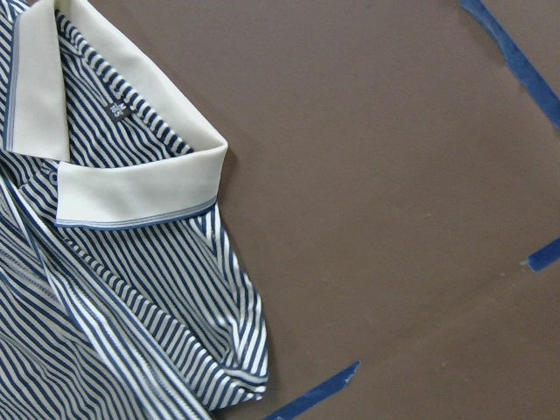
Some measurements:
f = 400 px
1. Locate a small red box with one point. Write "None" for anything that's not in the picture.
None
2. At which pixel can you see the collar, and how far away, in cm? Write "None" for anything that's not in the picture.
(131, 187), 28.6 cm
